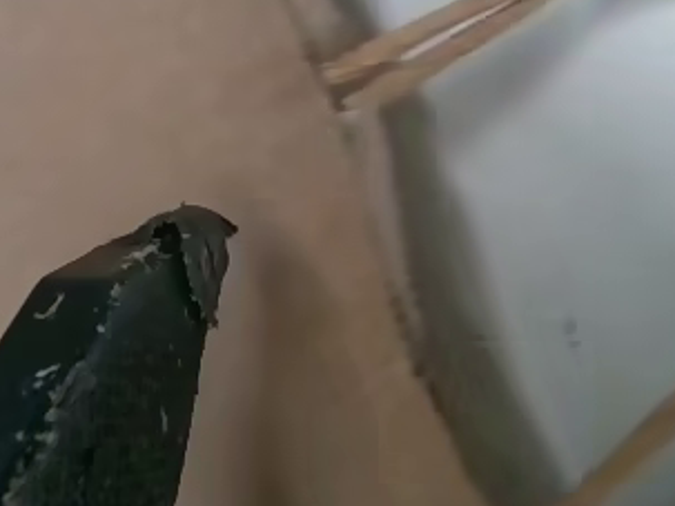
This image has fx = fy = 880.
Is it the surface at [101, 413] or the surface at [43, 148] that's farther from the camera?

The surface at [43, 148].

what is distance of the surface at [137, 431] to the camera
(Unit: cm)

~8.0 cm.

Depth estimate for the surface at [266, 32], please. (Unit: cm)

~12.0 cm.

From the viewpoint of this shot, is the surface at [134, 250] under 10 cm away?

Yes.

